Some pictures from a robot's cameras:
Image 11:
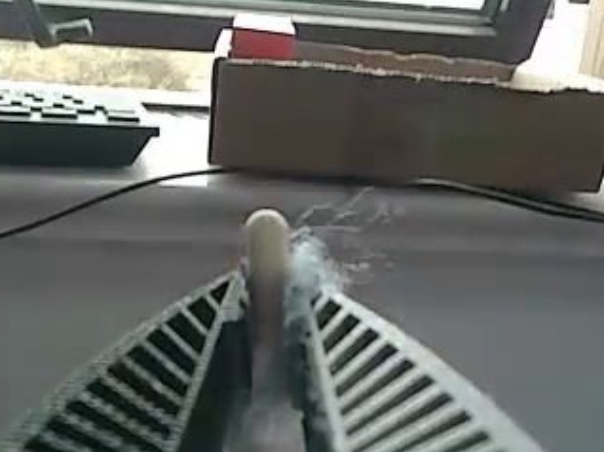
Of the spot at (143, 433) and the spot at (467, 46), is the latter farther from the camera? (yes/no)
yes
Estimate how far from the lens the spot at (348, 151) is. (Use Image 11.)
14.8 inches
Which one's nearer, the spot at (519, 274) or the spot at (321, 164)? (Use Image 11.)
the spot at (321, 164)
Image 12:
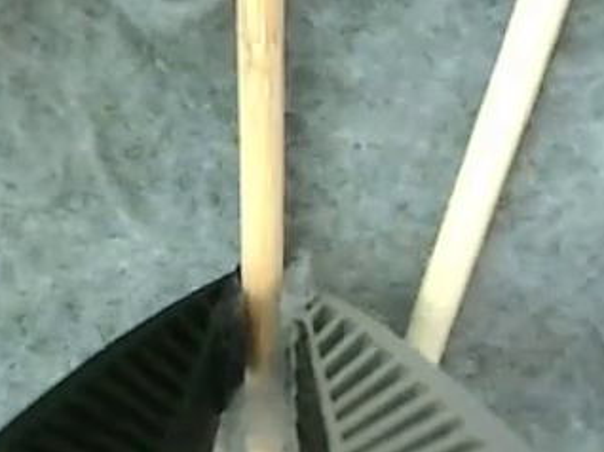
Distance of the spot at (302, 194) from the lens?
4.5 inches
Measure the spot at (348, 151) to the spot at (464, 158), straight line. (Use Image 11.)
2.1 inches
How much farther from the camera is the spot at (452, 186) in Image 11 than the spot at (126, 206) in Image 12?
11.0 inches
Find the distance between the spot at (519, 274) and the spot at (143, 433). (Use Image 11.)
14.5 inches
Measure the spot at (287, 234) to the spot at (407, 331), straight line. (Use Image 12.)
0.9 inches
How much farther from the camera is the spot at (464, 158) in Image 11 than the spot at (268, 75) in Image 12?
11.1 inches
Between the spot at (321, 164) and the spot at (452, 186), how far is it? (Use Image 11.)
2.5 inches
